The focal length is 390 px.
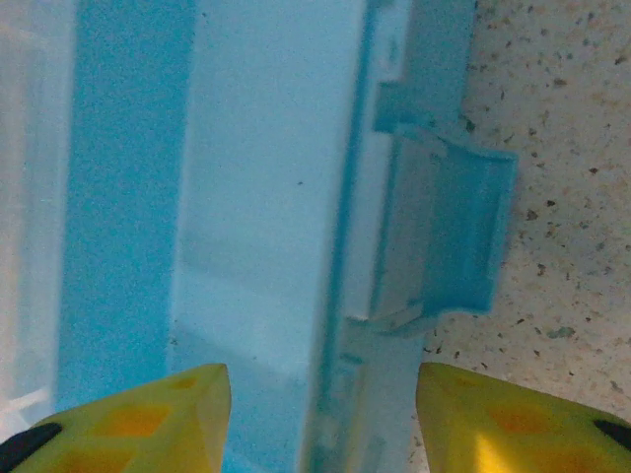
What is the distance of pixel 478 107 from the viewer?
13.2cm

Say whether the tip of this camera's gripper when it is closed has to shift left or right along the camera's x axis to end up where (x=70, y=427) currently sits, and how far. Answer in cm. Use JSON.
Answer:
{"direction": "left", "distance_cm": 4.2}

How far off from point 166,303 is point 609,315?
0.189m

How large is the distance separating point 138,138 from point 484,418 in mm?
177

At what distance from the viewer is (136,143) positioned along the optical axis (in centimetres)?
17.9

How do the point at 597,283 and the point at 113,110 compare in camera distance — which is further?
the point at 113,110

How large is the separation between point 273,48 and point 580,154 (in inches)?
4.99

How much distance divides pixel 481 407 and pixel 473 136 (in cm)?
9.6

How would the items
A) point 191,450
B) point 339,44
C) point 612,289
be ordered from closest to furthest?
point 191,450 < point 612,289 < point 339,44

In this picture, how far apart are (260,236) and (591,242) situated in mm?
124

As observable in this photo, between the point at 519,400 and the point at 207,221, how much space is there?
6.16 inches

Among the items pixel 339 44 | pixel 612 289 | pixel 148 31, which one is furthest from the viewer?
pixel 148 31

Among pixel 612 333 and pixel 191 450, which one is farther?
pixel 612 333

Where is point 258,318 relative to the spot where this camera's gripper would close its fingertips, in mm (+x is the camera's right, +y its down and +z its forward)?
(-28, 1, 83)

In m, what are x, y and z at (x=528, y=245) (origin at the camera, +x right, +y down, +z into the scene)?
(0.069, 0.002, 0.125)

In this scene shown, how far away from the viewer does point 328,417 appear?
0.082 meters

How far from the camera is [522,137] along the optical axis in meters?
0.125

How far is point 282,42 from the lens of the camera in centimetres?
16.7

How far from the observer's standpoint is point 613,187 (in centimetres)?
11.4

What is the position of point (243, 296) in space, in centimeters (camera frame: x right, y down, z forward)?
(-3.5, 2.6, 18.1)

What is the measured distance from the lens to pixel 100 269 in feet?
0.567

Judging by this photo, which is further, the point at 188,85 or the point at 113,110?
the point at 188,85

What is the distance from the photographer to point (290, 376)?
16.9 centimetres

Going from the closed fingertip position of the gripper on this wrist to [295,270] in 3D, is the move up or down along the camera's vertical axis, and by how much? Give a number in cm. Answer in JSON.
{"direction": "up", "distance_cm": 2.2}

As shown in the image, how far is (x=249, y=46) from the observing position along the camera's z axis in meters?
0.176

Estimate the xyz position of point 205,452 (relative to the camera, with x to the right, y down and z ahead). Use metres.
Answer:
(-0.022, 0.042, 0.075)

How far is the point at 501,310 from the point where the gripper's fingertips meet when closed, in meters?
0.072
